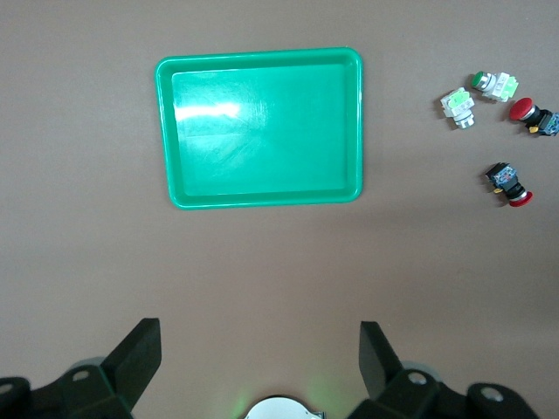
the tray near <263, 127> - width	0.339 m.
